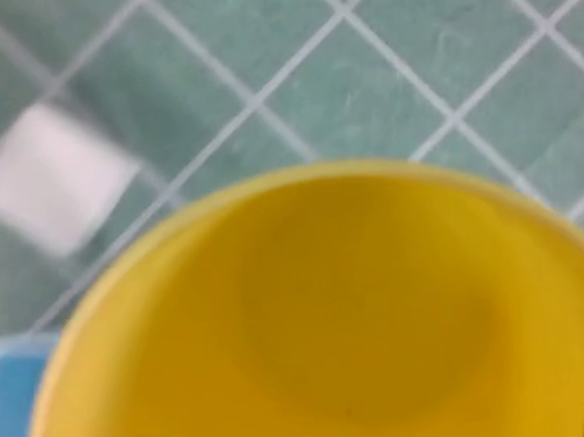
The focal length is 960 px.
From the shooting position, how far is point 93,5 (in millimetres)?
315

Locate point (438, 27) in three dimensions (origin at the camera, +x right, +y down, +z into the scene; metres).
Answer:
(0.049, -0.064, 0.319)

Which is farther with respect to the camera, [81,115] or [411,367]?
[81,115]

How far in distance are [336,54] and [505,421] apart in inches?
7.29

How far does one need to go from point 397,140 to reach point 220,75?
0.207 ft

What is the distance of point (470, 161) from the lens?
32.4cm

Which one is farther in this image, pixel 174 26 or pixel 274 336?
pixel 174 26

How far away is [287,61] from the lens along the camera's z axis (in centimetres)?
31.9

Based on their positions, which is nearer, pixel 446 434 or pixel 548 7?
pixel 446 434

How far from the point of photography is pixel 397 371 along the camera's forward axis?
0.16 metres

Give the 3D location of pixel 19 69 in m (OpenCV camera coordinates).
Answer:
(-0.090, -0.050, 0.316)

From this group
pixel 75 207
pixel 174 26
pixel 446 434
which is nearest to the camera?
pixel 446 434

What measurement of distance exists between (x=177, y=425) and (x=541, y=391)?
0.06 meters

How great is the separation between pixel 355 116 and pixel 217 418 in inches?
7.13

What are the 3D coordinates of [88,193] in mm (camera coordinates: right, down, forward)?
(-62, -8, 292)

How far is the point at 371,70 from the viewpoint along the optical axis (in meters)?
0.32

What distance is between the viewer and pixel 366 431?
6.48 inches

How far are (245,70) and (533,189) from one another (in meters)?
0.10

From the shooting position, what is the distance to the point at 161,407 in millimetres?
149

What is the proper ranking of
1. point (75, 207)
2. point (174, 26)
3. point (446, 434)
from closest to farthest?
point (446, 434) → point (75, 207) → point (174, 26)

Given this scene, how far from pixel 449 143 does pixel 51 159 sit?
13.0 centimetres

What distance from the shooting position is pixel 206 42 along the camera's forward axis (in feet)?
1.04

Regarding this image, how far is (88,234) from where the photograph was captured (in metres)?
0.30
